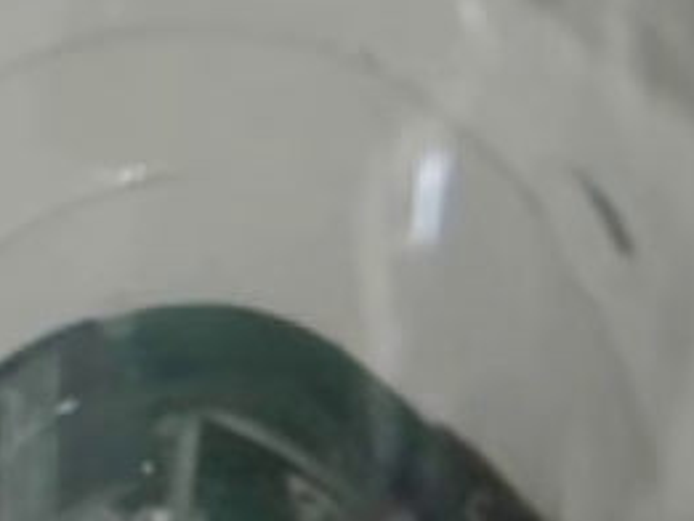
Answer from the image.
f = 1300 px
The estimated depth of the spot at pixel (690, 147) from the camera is 0.298 m.
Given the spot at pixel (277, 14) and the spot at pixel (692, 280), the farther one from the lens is the spot at pixel (277, 14).
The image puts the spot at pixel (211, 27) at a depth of 0.304 m.
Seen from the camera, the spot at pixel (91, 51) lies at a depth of 0.289 m.
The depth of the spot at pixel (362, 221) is 0.260 m.
